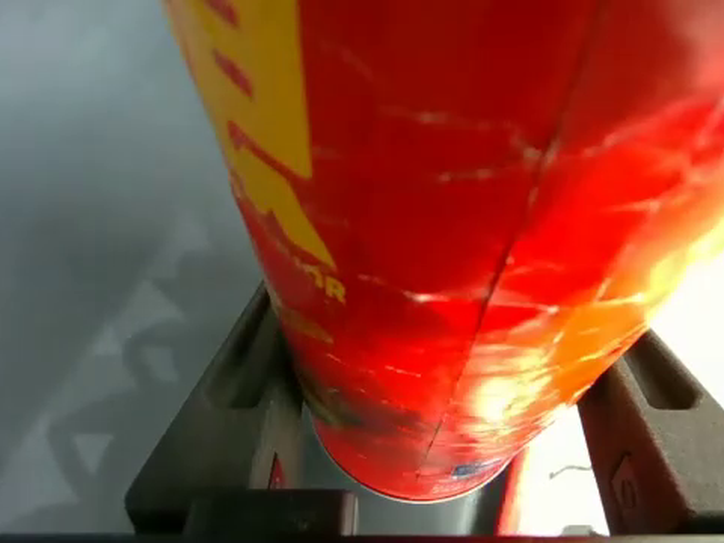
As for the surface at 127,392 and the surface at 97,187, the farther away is the surface at 97,187.
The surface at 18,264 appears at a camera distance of 18.9 centimeters.
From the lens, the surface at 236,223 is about 19.8 centimeters away.
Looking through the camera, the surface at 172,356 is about 17.1 centimeters away.
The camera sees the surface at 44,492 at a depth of 15.1 centimeters.
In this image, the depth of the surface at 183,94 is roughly 23.3 centimeters.
